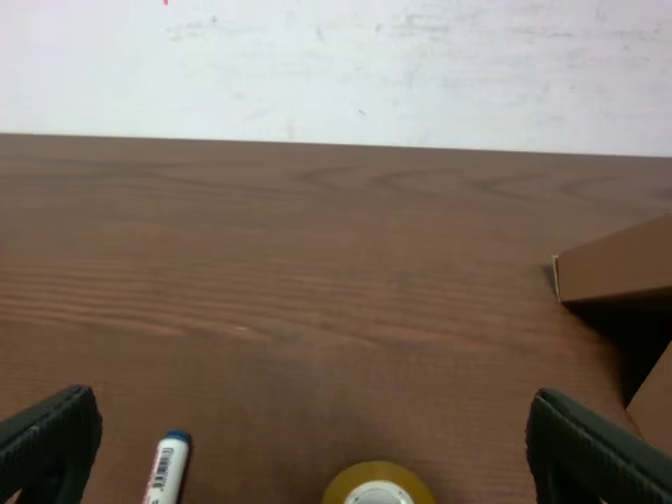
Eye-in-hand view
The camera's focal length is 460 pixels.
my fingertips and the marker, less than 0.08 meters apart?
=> No.
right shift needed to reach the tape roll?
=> Yes.
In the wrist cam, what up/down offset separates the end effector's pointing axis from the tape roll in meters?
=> Down 0.119 meters.
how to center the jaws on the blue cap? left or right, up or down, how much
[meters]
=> Left 0.068 meters and down 0.120 meters.
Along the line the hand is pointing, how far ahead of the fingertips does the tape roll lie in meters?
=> 0.074 meters.
